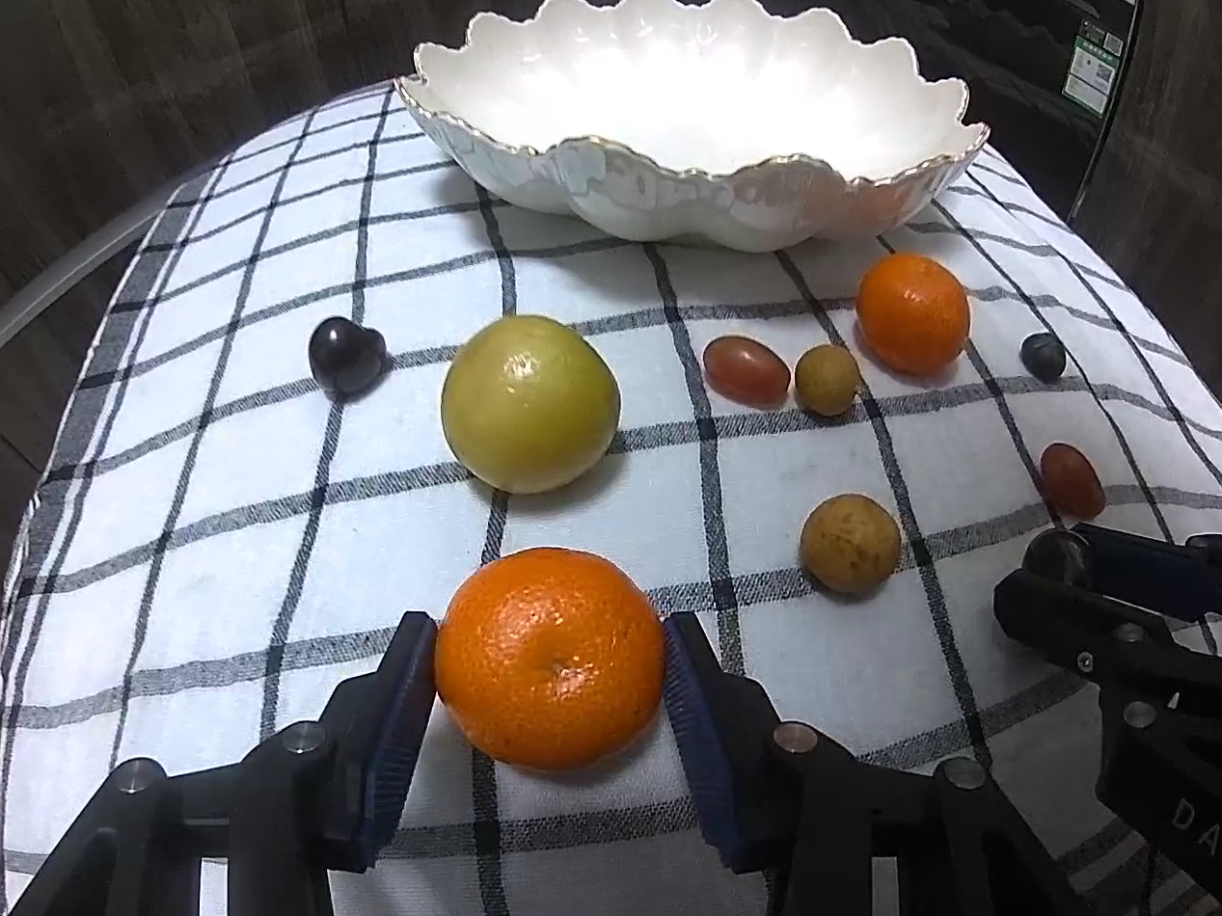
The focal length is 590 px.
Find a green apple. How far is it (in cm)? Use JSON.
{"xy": [529, 404], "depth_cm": 14.4}
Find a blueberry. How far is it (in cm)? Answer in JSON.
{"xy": [1043, 356], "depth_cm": 17.1}
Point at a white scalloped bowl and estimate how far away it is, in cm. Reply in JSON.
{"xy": [748, 192], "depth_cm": 16.5}
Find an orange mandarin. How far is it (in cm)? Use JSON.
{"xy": [551, 657], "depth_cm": 9.9}
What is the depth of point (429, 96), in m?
0.235
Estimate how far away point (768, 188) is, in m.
0.161
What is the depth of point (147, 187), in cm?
46.6
